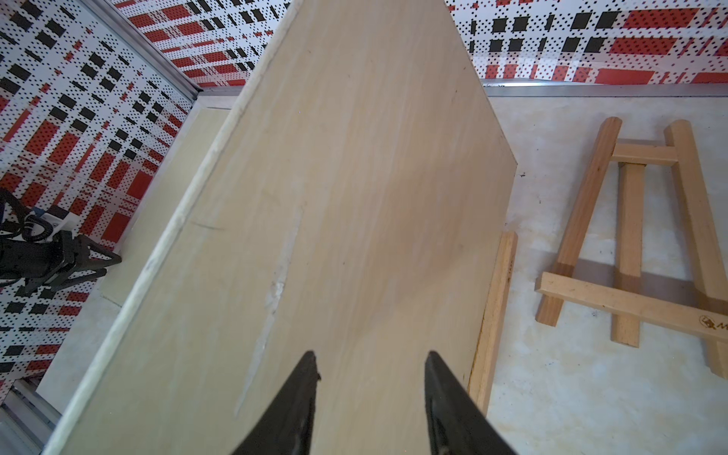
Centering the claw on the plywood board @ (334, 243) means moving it 1.9 centimetres left and 1.4 centimetres up.
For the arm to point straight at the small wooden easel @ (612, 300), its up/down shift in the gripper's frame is 9.9 centimetres down.
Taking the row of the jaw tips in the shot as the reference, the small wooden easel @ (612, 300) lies above it.
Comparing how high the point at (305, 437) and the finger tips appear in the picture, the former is lower.
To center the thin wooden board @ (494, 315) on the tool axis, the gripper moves 14.6 centimetres right and 13.2 centimetres down.
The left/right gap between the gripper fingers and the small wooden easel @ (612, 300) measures 25.7 centimetres right.
